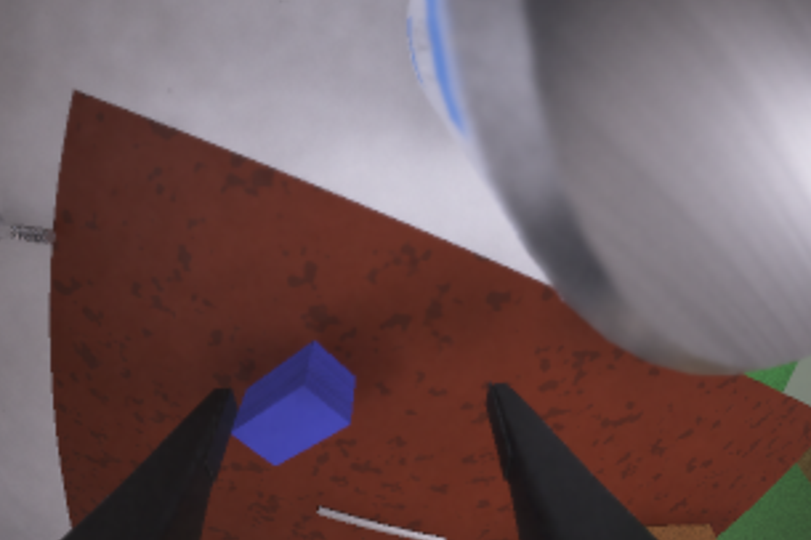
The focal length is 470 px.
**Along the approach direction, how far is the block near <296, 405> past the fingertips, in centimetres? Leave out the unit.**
0.6

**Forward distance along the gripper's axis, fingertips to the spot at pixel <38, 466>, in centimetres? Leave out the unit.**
3.5

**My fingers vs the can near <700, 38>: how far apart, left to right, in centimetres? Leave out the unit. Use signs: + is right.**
+2.9

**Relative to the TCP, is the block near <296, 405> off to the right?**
No.

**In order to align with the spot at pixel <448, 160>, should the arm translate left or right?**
right

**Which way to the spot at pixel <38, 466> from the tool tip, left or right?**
left

